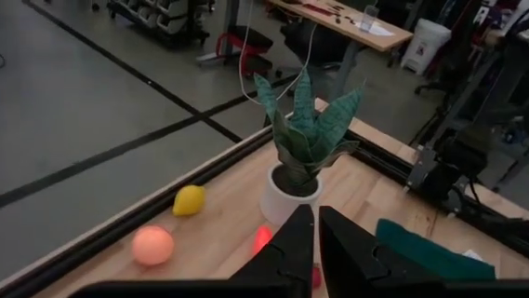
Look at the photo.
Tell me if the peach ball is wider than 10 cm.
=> No
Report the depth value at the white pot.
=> About 47.6 cm
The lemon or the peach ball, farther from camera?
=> The lemon
